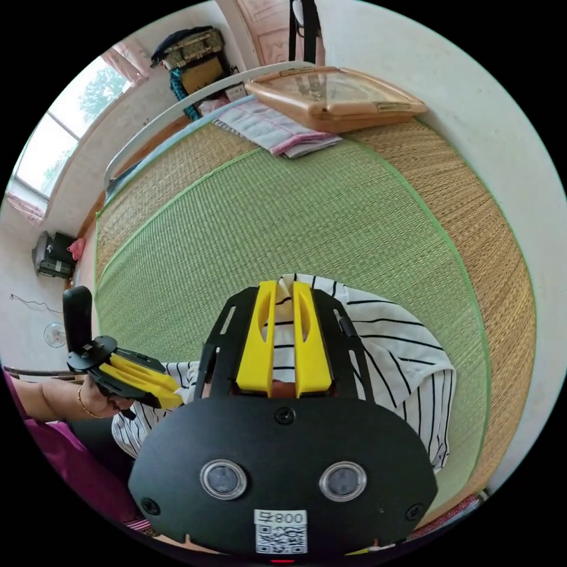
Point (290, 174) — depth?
Somewhere near 24.9 centimeters.
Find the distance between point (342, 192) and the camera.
It's roughly 22.8 centimeters from the lens.
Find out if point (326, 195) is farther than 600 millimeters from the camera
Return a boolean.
False
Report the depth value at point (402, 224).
That's 20.4 centimeters.
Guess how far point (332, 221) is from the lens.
Its depth is about 22.5 centimeters.
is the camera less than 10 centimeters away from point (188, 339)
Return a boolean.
False
